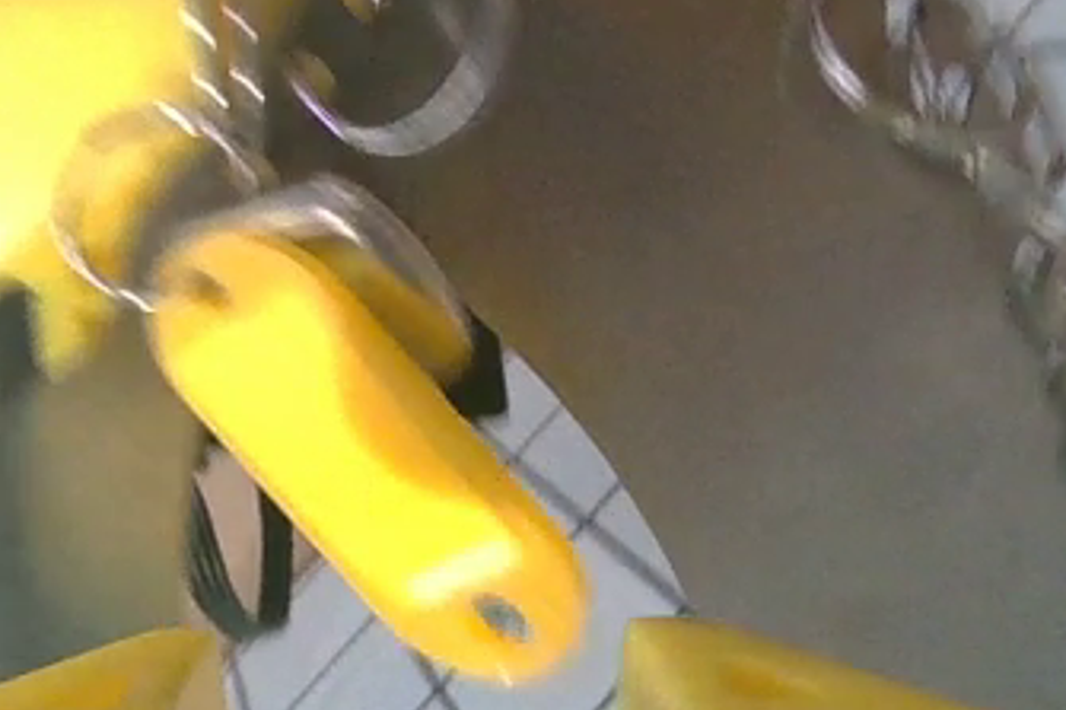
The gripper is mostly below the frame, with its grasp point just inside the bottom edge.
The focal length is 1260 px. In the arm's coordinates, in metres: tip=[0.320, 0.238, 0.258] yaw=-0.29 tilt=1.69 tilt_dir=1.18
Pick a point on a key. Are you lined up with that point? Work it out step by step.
Key: pixel (348, 450)
Where the gripper would land if it went straight down: below the image
Error right in the image: about 0.001 m
Error up in the image: about 0.020 m
Image right, in the arm's axes = (cos(yaw), sin(yaw)) = (cos(-0.29), sin(-0.29)) = (0.958, -0.286)
Image up, in the arm's axes = (-sin(yaw), cos(yaw)) = (0.286, 0.958)
Move = error right * image right + error up * image up = 0.001 * (0.958, -0.286) + 0.020 * (0.286, 0.958) = (0.007, 0.019) m
New position = tip + move = (0.320, 0.238) + (0.007, 0.019) = (0.327, 0.257) m
Distance to move = sqrt(0.007^2 + 0.019^2) = 0.02025 m
Lined up (within 0.02 m)? 0.02025 >= 0.02, so no
